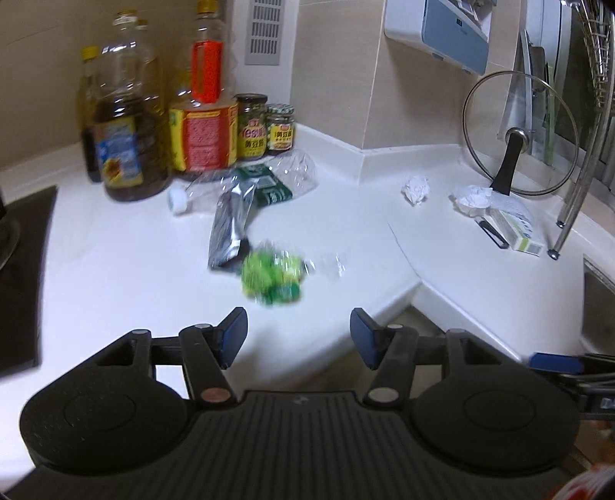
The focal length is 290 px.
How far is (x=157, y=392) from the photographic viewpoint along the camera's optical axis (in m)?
0.056

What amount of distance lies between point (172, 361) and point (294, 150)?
553mm

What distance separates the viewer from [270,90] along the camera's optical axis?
54.1 centimetres

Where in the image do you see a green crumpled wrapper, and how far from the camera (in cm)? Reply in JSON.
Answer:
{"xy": [271, 279], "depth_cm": 23.3}

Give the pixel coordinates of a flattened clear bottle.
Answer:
(273,183)

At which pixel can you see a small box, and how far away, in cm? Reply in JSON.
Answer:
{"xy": [523, 230], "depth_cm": 38.1}

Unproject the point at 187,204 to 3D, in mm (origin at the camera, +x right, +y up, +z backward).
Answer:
(-156, 54, -375)

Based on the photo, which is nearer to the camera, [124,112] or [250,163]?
[124,112]

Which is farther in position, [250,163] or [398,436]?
[250,163]

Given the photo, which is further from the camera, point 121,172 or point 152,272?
point 121,172

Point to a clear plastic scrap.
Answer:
[331,263]

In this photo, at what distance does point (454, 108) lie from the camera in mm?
584

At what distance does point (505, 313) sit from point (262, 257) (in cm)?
27.5

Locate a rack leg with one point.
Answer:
(577, 184)

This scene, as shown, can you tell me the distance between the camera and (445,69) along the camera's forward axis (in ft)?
1.584

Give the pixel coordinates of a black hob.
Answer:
(19, 277)

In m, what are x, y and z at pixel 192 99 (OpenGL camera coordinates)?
(-0.156, 0.209, -0.359)

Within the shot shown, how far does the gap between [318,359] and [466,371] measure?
0.171 metres

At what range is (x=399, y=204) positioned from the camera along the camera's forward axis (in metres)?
0.441

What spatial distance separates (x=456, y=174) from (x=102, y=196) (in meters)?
0.761

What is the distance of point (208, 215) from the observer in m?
0.361

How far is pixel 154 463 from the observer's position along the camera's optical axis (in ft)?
0.118

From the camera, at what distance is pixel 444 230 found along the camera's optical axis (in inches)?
15.43
